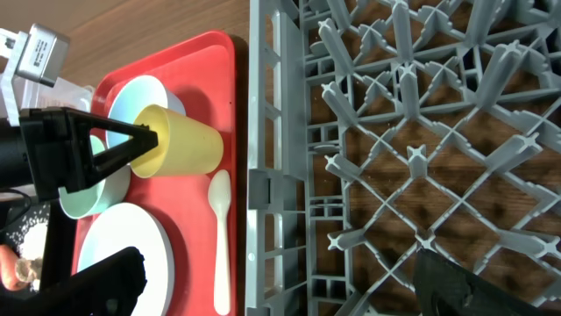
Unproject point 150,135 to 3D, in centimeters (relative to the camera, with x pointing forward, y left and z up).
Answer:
(27.3, 12.2, 2.1)

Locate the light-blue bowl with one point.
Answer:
(140, 92)

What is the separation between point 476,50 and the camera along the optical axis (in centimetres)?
22.8

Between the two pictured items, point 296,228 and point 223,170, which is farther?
point 223,170

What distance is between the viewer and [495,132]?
22.4 cm

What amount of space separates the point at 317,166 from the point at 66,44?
9.30 inches

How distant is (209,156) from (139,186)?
0.521ft

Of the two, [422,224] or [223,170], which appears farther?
[223,170]

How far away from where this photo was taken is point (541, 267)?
0.199 m

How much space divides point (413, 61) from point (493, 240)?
157 mm

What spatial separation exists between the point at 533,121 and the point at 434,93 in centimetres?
7.2

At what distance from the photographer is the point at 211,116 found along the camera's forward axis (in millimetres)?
368

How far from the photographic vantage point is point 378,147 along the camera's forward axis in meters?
0.249

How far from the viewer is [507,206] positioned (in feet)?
0.701

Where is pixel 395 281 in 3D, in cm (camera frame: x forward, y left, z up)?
(23.8, -10.0, -10.4)

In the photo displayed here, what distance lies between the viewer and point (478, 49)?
22.8cm

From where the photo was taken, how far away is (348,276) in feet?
0.797

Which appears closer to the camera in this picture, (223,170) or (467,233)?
(467,233)
